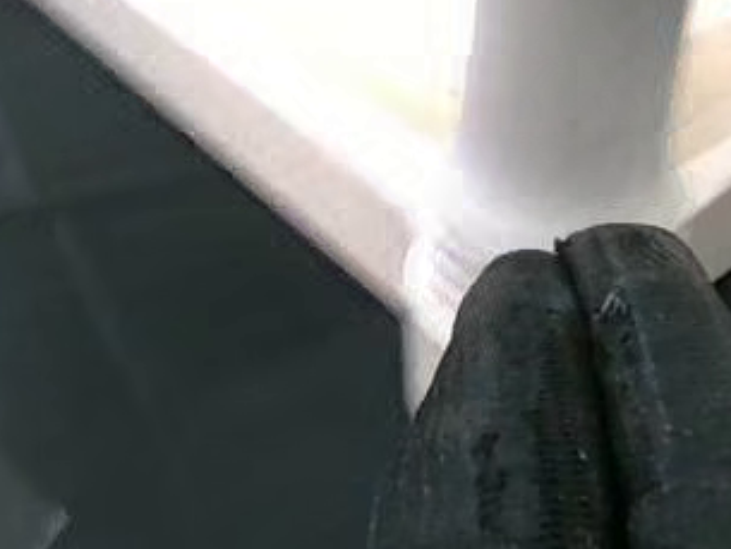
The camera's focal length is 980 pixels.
- viewer distance to the surface at [399, 365]: 0.202 m
- depth at the surface at [125, 216]: 0.243 m
- depth reading for the surface at [121, 104]: 0.281 m
- the surface at [41, 147] distance from viewpoint: 0.265 m
- range to the surface at [454, 509]: 0.062 m
- the surface at [638, 408] camera range: 0.066 m
